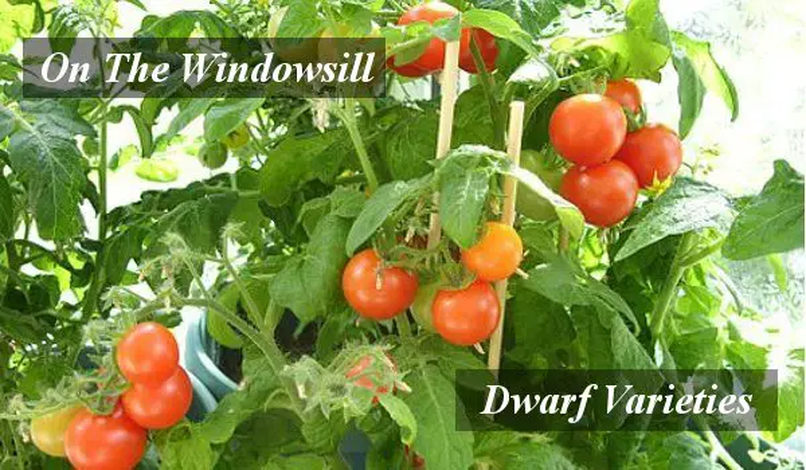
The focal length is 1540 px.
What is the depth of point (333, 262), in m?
0.624
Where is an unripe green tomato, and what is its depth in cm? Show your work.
Location: (532, 198)
Opposite edges: (536, 219), (539, 152)
Size in the image = √((539 − 536)² + (219 − 152)²) = 67 px
Physical size ≈ 2.8 cm
Depth = focal length × physical size / size in the image = 1540 × 2.8 / 67 = 64.4 cm
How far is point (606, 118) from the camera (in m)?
0.609
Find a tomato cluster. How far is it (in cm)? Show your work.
Location: (446, 304)
Opposite edges: (345, 297), (516, 270)
Size in the image = √((516 − 345)² + (297 − 270)²) = 173 px
Physical size ≈ 6.7 cm
Depth = focal length × physical size / size in the image = 1540 × 6.7 / 173 = 59.6 cm
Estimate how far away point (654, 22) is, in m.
0.619
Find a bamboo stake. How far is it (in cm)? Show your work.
Location: (507, 219)
Opposite edges: (496, 372), (517, 101)
Size in the image = √((517 − 496)² + (372 − 101)²) = 272 px
Physical size ≈ 10.8 cm
Depth = focal length × physical size / size in the image = 1540 × 10.8 / 272 = 61.1 cm
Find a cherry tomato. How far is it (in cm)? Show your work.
Location: (602, 192)
Opposite edges: (562, 185), (637, 198)
Size in the image = √((637 − 562)² + (198 − 185)²) = 76 px
Physical size ≈ 3.1 cm
Depth = focal length × physical size / size in the image = 1540 × 3.1 / 76 = 62.8 cm
